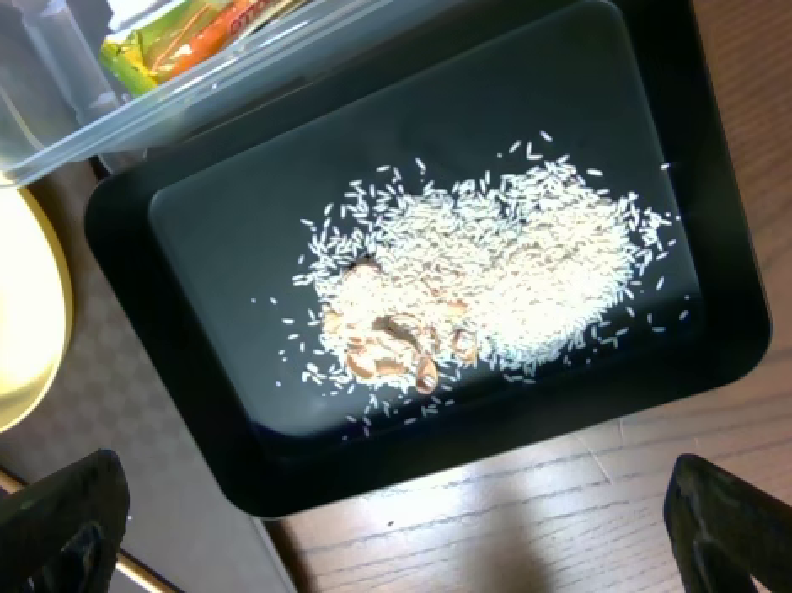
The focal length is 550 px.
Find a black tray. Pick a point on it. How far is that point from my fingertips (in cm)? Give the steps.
Where the fingertips would meet: at (388, 501), depth ~ 9.5 cm
Black tray: at (583, 69), depth ~ 24.4 cm
Forward = object depth - fingertip depth = 24.4 - 9.5 = 14.9 cm
Right of the fingertips ~ 8.7 cm
Down from the fingertips ~ -13.8 cm
Total distance = sqrt(forward**2 + right**2 + down**2) = sqrt(14.9**2 + 8.7**2 + (-13.8)**2) = 22.1 cm
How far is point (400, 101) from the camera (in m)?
0.256
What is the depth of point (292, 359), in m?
0.299
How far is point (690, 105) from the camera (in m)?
0.227
